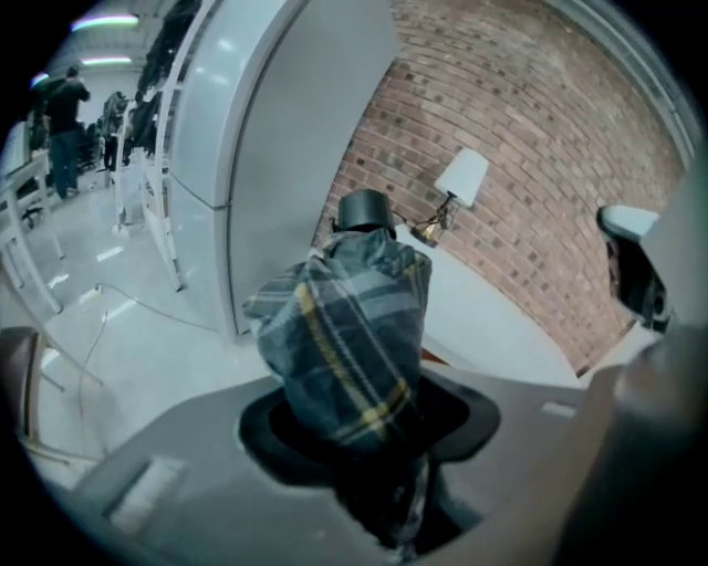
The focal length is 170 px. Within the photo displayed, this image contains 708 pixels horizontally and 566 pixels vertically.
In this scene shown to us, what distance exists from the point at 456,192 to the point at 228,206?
0.68m

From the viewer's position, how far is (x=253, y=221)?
45.6 centimetres

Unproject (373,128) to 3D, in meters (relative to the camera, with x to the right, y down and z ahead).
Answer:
(0.055, -0.678, 0.597)

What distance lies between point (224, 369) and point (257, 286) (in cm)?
44.1

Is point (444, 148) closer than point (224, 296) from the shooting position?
No

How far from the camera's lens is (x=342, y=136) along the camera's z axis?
1.770ft

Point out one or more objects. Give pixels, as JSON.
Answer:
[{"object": "folded plaid umbrella", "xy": [347, 343]}]

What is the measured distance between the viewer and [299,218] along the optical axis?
2.161 feet

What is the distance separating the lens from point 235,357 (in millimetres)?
653

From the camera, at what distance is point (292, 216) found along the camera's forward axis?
0.61 meters

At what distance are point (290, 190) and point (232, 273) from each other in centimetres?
34.9

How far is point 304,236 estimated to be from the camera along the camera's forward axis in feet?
2.58

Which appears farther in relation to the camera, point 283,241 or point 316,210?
point 316,210

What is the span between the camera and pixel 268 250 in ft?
1.96

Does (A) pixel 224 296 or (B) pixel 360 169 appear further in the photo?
(B) pixel 360 169

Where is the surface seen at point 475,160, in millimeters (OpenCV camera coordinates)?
(387, -404, 429)

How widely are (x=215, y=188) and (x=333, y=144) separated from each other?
1.507 feet

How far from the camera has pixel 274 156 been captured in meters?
0.37
